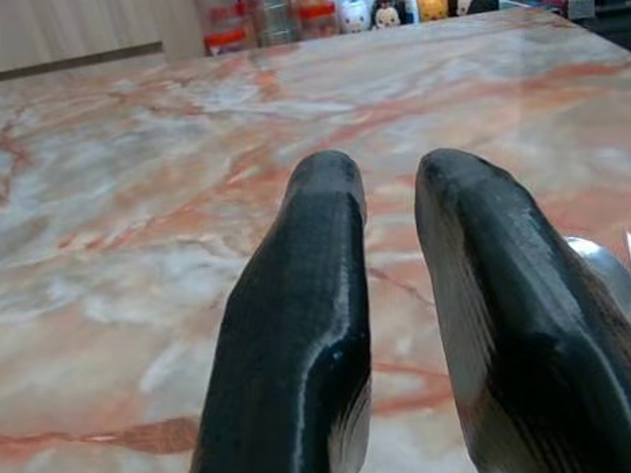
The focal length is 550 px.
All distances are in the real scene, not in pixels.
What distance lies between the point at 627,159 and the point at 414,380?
212 millimetres

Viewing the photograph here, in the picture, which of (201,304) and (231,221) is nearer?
(201,304)

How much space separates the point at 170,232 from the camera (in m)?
0.34

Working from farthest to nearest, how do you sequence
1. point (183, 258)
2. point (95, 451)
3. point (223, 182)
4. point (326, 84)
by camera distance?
point (326, 84) → point (223, 182) → point (183, 258) → point (95, 451)

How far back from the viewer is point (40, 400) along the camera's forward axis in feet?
0.76

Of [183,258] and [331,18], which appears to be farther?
[331,18]

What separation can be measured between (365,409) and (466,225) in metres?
0.03

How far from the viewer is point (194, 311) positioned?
26.4 centimetres

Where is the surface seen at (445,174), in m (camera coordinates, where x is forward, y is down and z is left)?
(0.085, -0.010, -0.020)

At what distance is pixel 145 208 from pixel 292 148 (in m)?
0.12

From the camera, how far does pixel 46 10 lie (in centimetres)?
109.3

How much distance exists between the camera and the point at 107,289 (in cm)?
29.7

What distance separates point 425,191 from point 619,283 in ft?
0.47

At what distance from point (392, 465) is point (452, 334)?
10.3cm

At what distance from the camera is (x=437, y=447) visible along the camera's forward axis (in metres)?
0.17

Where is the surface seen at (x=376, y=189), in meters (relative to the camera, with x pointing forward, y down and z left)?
(0.340, -0.030, -0.038)

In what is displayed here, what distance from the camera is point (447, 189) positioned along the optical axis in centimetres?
8.2

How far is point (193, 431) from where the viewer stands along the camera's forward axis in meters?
0.20

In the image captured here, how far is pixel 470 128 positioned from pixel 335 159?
331mm

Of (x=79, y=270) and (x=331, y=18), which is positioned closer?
(x=79, y=270)

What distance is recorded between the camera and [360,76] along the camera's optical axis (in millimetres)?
581

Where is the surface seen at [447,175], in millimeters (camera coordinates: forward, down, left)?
(85, -10, -21)

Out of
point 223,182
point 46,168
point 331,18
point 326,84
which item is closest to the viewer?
point 223,182
